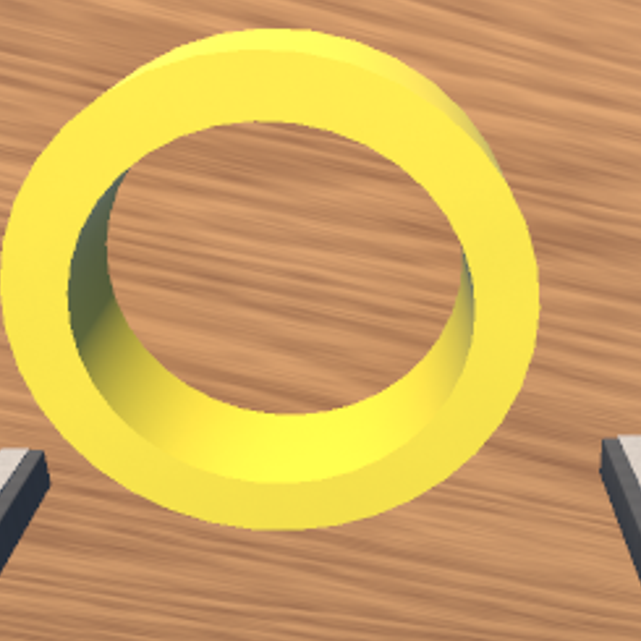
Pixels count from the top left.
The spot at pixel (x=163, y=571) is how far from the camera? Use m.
It's about 0.220 m away.
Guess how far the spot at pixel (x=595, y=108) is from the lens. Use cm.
Its depth is about 15.7 cm.
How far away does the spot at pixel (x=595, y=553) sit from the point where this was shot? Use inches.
8.3 in, roughly.
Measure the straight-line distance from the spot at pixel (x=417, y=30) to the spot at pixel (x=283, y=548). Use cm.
~13.1 cm
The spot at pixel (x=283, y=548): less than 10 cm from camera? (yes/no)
No.
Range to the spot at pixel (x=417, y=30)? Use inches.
Looks like 6.0 in.
